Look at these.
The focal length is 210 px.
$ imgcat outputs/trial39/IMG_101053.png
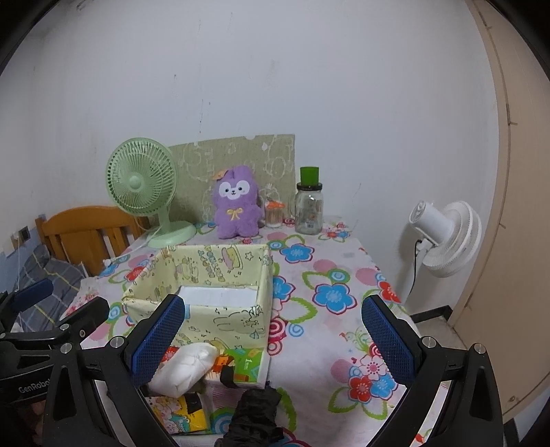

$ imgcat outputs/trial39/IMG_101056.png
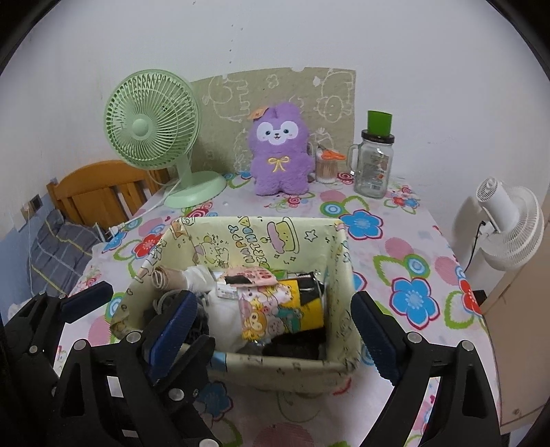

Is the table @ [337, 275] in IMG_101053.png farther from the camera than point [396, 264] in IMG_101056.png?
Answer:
Yes.
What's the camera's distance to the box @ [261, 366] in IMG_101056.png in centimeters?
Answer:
10.8
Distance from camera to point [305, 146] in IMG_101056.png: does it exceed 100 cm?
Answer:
No.
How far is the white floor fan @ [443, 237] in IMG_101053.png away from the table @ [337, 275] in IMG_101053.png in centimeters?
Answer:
45.8
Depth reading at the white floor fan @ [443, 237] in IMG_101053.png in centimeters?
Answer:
53.7
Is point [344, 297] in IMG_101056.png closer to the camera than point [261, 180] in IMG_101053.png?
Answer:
Yes.
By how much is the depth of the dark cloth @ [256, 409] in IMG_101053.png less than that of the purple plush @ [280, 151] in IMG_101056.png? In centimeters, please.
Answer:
24.8
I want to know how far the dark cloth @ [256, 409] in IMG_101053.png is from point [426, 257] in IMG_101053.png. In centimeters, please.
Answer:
71.6
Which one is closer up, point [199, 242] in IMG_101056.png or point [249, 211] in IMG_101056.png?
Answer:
point [199, 242] in IMG_101056.png
